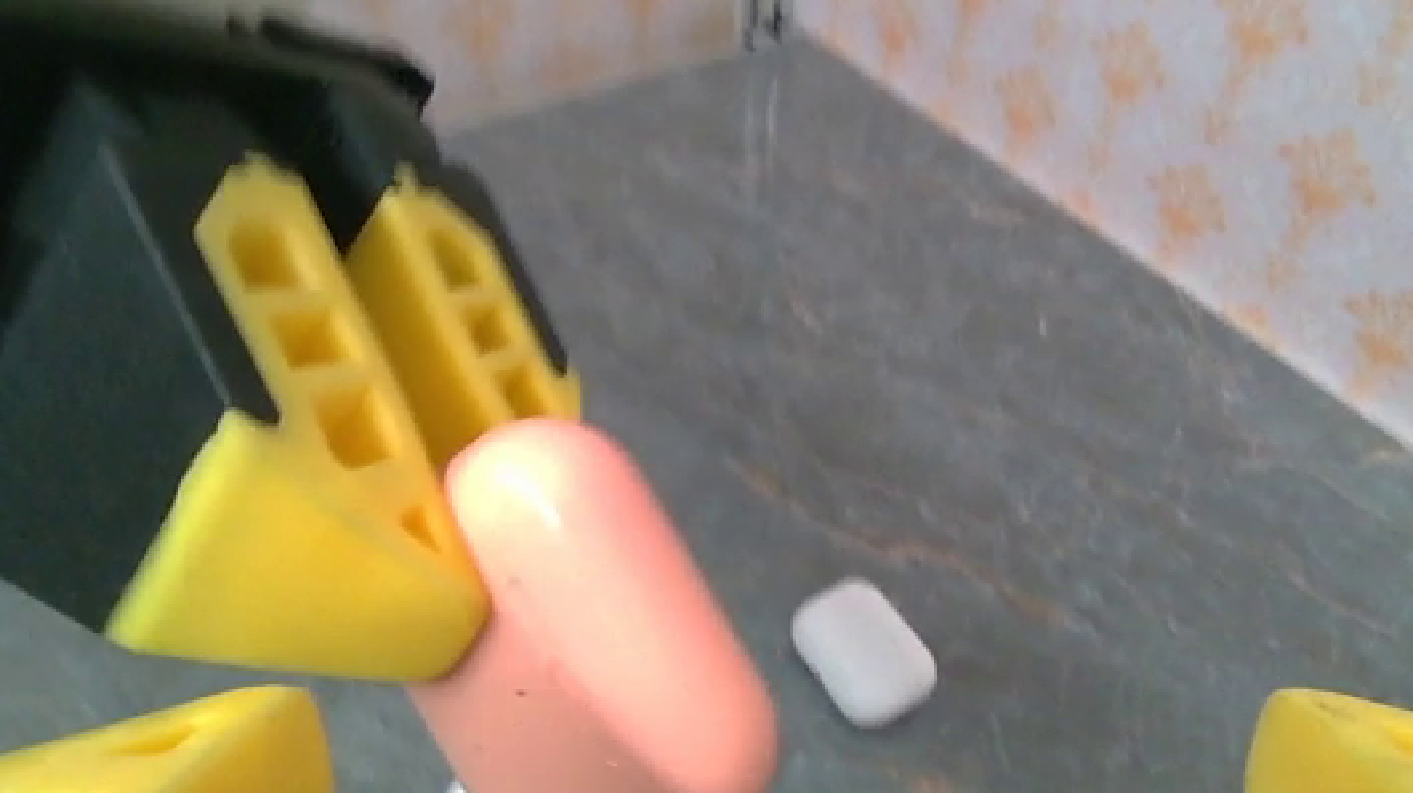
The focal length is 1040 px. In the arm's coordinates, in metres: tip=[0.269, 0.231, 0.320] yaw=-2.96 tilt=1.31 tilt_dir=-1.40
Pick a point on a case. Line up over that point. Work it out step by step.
Case: pixel (605, 650)
Spot straight below the gripper: below the image
Error right in the image ≈ -0.021 m
Error up in the image ≈ 0.022 m
Image right, in the arm's axes = (cos(yaw), sin(yaw)) = (cos(-2.96), sin(-2.96)) = (-0.984, -0.181)
Image up, in the arm's axes = (-sin(yaw), cos(yaw)) = (0.181, -0.984)
Move = error right · image right + error up · image up = -0.021 · (-0.984, -0.181) + 0.022 · (0.181, -0.984) = (0.025, -0.018) m
Target = tip + move = (0.269, 0.231) + (0.025, -0.018) = (0.294, 0.213) m
Distance to move = √(0.025² + (-0.018)²) = 0.031 m
Lined up before the move (within 0.02 m)? 0.031 ≥ 0.02, so no
